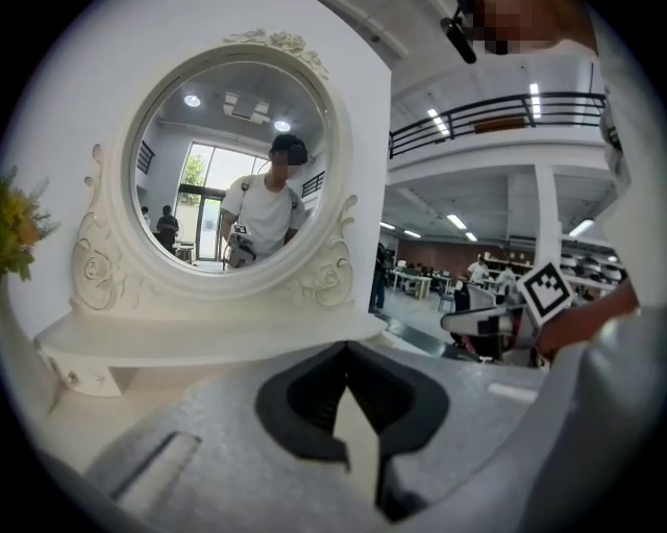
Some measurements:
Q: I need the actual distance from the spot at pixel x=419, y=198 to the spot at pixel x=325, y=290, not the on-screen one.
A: 367.0 centimeters.
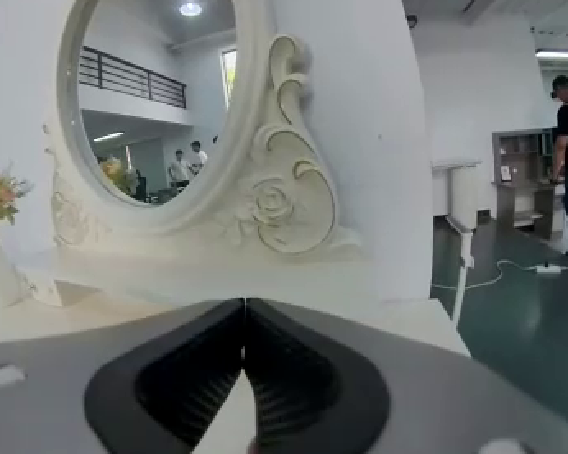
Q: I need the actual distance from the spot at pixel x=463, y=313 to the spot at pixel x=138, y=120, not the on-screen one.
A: 186.2 centimeters.
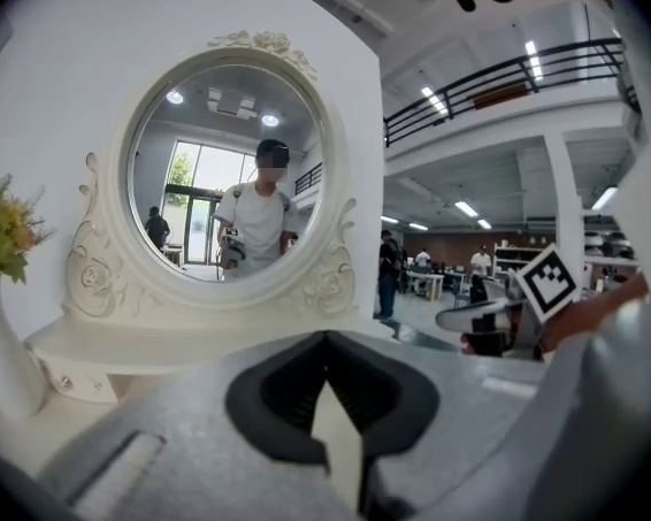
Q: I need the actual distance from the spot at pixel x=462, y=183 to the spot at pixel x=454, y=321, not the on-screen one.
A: 379.0 centimeters.
